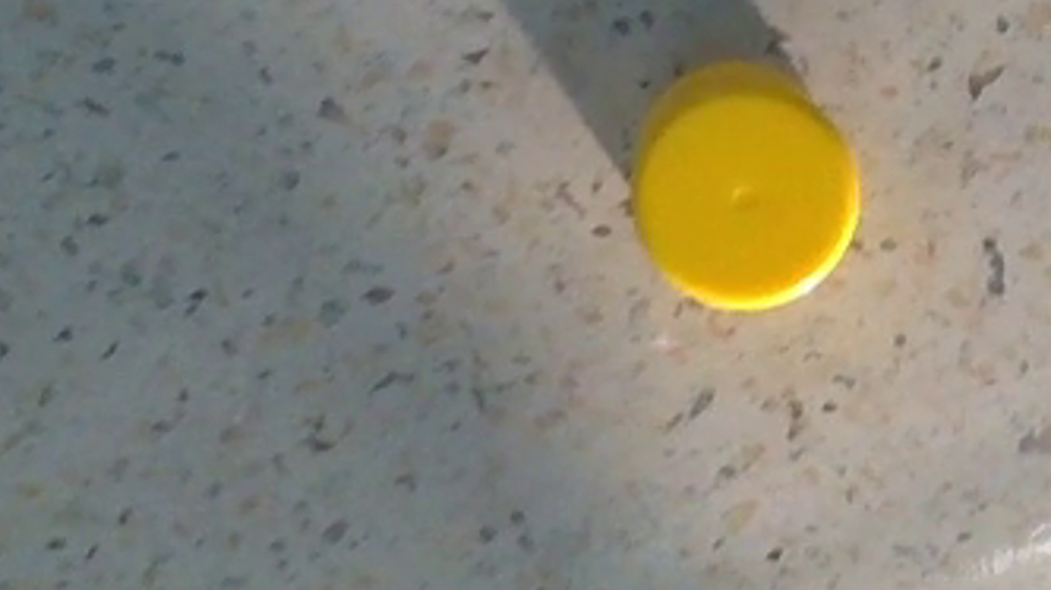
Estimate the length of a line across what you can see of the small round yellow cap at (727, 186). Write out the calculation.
True span ≈ 2.5 cm
Edge pixels: (632, 186), (860, 186)
Apparent span = 860 − 632 = 228 px
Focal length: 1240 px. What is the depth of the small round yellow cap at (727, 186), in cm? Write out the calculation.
Distance = focal length × true span ÷ apparent span = 1240 × 2.5 ÷ 228 = 13.6 cm
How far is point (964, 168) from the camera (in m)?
0.158
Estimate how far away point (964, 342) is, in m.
0.163
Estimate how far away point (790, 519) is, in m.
0.168
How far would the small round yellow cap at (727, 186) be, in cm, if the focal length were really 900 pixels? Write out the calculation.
Distance = focal length × true span ÷ apparent span = 900 × 2.5 ÷ 228 = 9.9 cm
